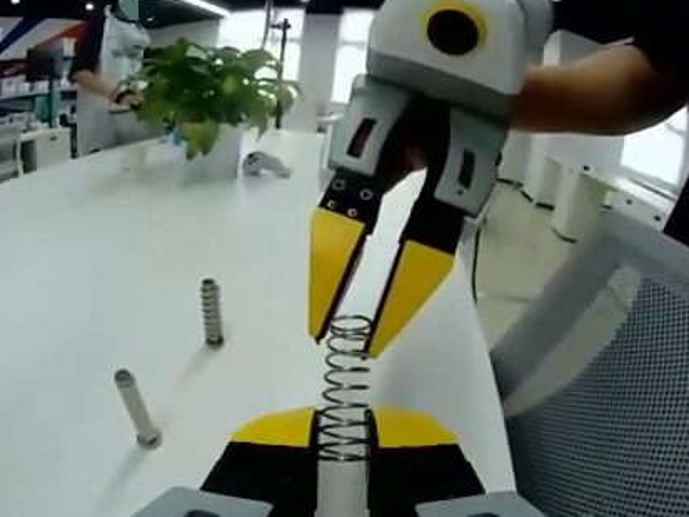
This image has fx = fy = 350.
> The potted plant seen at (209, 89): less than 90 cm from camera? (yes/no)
Yes.
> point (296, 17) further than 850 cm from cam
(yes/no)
No.
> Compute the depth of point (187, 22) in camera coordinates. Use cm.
Around 422.5 cm.
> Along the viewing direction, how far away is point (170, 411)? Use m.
Around 0.200 m.
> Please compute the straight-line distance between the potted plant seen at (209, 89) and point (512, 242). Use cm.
Around 294.1 cm.
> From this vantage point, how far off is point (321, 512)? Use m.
Around 0.153 m.
